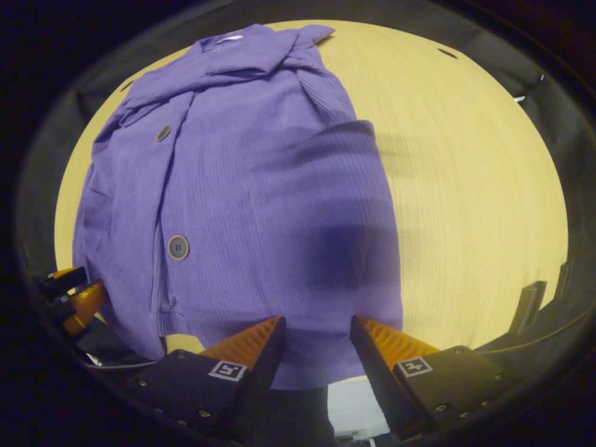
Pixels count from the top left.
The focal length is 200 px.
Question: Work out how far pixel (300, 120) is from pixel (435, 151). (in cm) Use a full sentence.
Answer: Going straight from pixel (300, 120) to pixel (435, 151) covers 12.1 cm.

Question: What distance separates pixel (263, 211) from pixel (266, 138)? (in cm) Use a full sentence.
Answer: The actual distance between pixel (263, 211) and pixel (266, 138) is close to 6.4 cm.

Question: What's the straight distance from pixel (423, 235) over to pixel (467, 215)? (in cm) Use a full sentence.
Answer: The actual distance between pixel (423, 235) and pixel (467, 215) is close to 5.4 cm.

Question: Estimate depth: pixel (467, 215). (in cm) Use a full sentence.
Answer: The image puts pixel (467, 215) at a depth of 12.3 cm.

